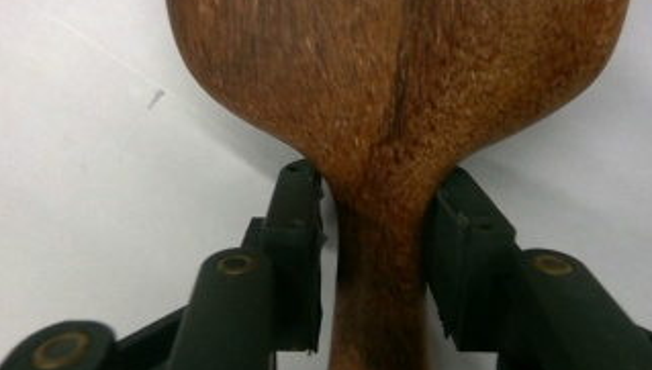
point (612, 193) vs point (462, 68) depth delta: 45 mm
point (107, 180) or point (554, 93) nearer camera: point (554, 93)
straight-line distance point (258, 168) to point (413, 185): 55 mm
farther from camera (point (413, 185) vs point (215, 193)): point (215, 193)
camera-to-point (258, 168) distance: 114 mm
